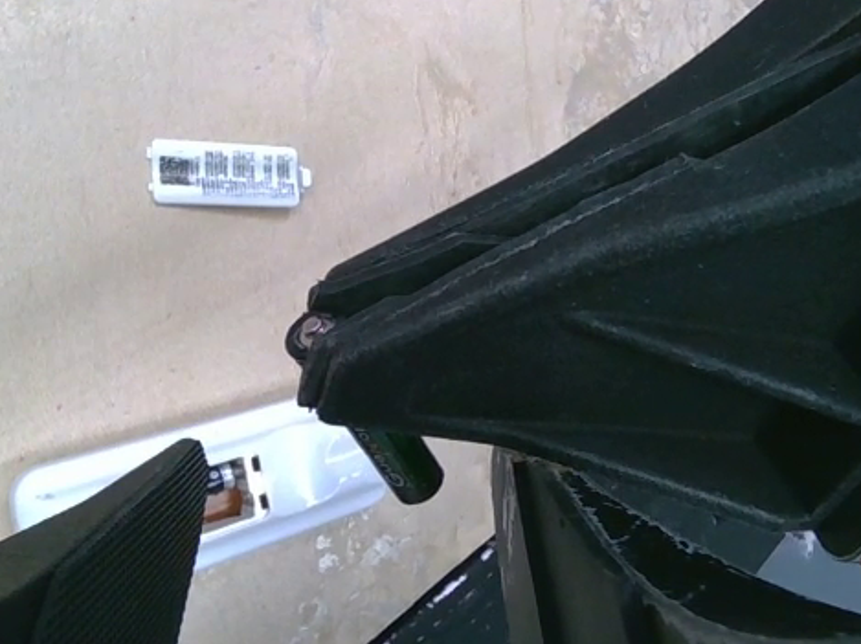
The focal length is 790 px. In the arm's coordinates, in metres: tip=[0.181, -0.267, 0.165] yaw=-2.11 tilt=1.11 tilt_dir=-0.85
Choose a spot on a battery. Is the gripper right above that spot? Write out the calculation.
Battery: pixel (404, 463)
Spot straight below the gripper: (359, 446)
Offset right in the picture ≈ -0.002 m
Offset up in the picture ≈ -0.003 m
Picture right, in the arm's axes = (cos(yaw), sin(yaw)) = (cos(-2.11), sin(-2.11)) = (-0.513, -0.858)
Picture up, in the arm's axes = (-sin(yaw), cos(yaw)) = (0.858, -0.513)
Move = offset right × picture right + offset up × picture up = -0.002 × (-0.513, -0.858) + (-0.003) × (0.858, -0.513) = (-0.002, 0.003) m
New position = tip + move = (0.181, -0.267) + (-0.002, 0.003) = (0.179, -0.264) m
Distance to move = √((-0.002)² + 0.003²) = 0.004 m
Lined up (within 0.02 m)? 0.004 < 0.02, so yes
